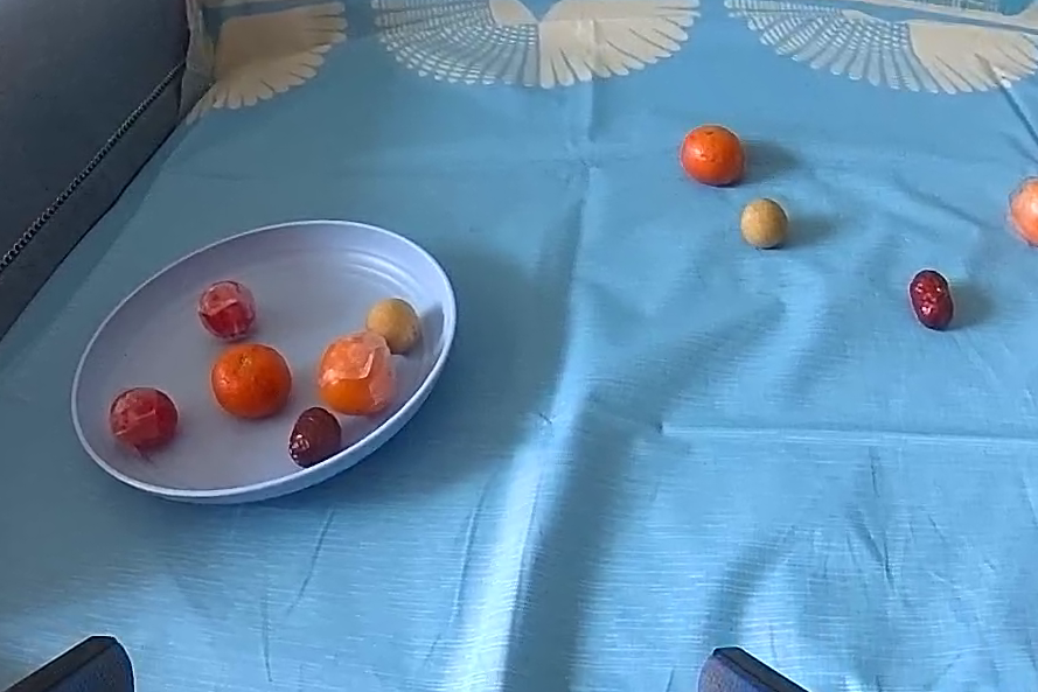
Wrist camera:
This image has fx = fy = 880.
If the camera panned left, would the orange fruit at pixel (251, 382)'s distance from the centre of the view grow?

no

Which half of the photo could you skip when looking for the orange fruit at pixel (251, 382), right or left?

right

